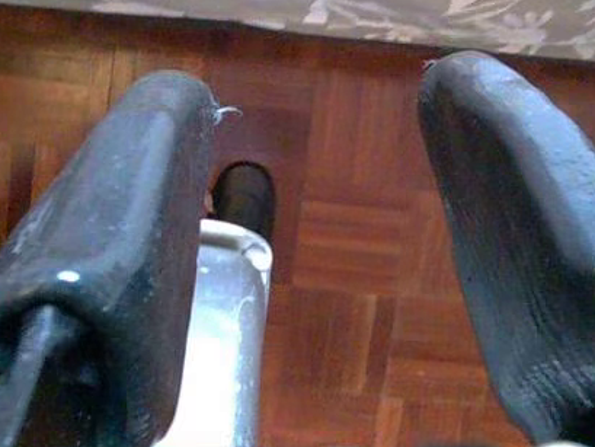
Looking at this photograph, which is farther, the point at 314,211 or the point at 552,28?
the point at 314,211

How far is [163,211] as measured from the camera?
6.4cm

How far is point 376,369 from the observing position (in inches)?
29.42

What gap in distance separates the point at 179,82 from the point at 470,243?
0.158 ft

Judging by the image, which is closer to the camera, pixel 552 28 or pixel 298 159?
pixel 552 28

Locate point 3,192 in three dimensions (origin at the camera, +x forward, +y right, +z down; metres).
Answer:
(0.666, -0.337, -0.036)

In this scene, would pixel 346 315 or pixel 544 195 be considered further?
pixel 346 315

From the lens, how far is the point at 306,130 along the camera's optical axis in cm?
67.9

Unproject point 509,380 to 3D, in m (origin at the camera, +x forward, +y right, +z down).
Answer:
(0.073, 0.026, 0.019)

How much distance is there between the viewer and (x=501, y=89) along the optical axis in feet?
0.247

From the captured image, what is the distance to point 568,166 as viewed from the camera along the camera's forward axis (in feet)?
0.207

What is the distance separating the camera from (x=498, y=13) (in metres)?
0.453

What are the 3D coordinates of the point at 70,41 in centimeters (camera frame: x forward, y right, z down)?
(63.3, -25.4, -20.3)

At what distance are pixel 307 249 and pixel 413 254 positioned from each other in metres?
0.132

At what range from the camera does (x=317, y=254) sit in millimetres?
712

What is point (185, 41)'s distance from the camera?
64.3 centimetres

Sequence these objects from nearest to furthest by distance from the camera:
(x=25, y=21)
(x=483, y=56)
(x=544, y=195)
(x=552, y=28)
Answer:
(x=544, y=195)
(x=483, y=56)
(x=552, y=28)
(x=25, y=21)

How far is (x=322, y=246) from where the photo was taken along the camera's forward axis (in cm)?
71.1

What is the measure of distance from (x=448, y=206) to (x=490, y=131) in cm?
2.3

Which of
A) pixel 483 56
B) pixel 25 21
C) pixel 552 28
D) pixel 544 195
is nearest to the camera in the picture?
pixel 544 195

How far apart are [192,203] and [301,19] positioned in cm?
42.5

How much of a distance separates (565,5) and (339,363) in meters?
0.489

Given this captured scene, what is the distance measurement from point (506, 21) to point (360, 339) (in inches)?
16.77
